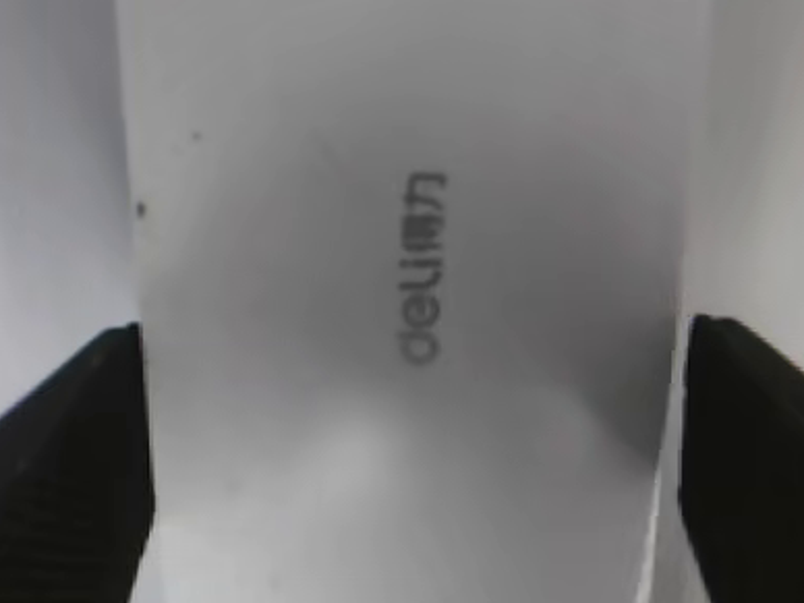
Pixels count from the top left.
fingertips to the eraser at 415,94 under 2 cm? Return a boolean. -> false
